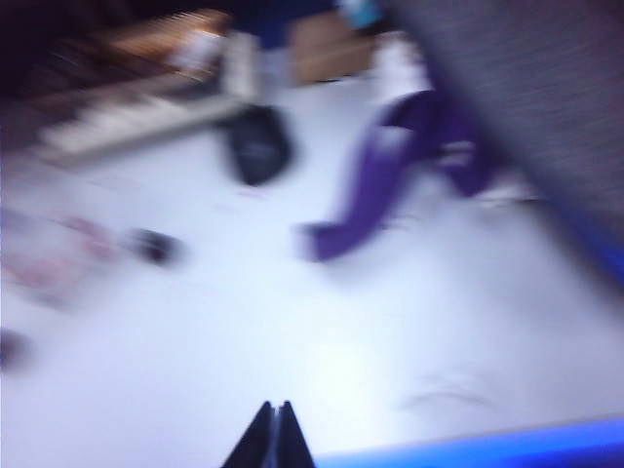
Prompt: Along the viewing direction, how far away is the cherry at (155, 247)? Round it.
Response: 34 centimeters.

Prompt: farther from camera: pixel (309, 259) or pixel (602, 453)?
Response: Pixel (309, 259).

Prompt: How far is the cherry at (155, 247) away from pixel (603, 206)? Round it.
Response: 29 centimeters.

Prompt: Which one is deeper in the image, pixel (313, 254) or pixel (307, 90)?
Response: Pixel (307, 90).

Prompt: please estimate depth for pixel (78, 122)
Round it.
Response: 53 centimeters.

